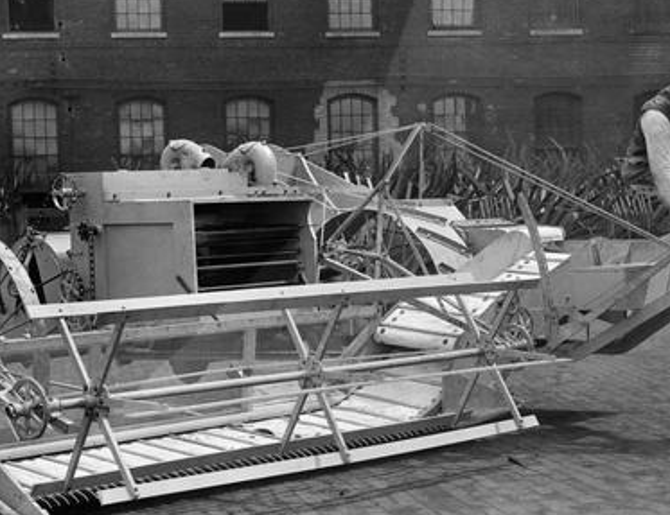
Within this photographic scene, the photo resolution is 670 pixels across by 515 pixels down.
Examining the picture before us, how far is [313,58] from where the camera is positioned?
3179 cm

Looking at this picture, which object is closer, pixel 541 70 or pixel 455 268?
pixel 455 268

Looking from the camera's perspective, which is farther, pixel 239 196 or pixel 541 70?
pixel 541 70

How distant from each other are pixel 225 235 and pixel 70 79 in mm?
21188

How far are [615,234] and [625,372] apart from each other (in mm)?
8340

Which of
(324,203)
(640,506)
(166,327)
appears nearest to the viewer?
(640,506)

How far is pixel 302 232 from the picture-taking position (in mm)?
11726

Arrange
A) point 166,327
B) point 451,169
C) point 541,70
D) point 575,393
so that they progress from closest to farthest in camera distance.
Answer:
point 166,327 → point 575,393 → point 451,169 → point 541,70

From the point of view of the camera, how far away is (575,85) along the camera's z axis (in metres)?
31.8

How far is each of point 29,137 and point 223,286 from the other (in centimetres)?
2183

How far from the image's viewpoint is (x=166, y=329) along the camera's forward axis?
8.42 metres

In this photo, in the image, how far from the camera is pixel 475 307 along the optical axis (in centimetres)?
1028

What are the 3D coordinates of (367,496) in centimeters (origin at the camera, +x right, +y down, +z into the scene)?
(17, 125, 703)

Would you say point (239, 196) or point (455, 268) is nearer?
point (239, 196)

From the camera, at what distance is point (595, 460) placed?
25.6ft

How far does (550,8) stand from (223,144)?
839 centimetres

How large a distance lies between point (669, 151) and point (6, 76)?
25356 millimetres

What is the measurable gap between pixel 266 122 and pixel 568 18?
759 centimetres

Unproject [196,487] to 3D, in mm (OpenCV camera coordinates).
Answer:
(-680, 1130, 6622)

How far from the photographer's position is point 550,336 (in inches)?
342

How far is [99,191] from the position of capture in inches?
427

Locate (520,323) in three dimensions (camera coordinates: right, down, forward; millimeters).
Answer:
(1199, 431, 8726)

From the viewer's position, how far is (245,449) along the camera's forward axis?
722cm
